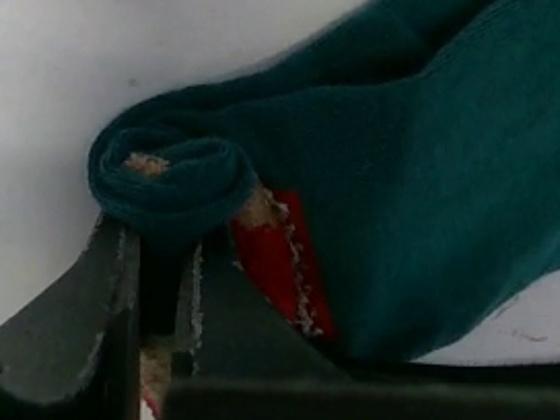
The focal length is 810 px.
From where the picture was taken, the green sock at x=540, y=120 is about 17.1cm away.
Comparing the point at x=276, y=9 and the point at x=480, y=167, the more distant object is the point at x=480, y=167.
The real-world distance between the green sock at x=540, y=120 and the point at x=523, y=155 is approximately 0.8cm.
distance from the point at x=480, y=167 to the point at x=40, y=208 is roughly 8.9cm
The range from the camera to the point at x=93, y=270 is 10.6cm.
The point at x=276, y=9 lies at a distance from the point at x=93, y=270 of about 6.4cm.
